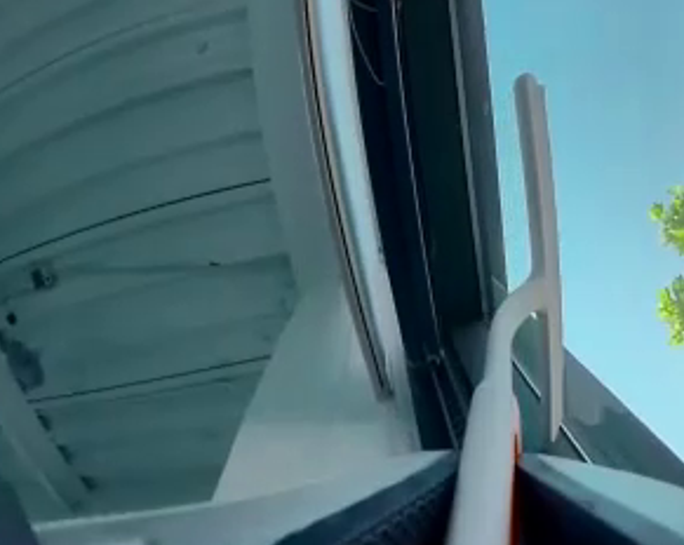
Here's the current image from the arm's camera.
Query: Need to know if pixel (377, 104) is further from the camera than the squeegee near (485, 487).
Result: Yep
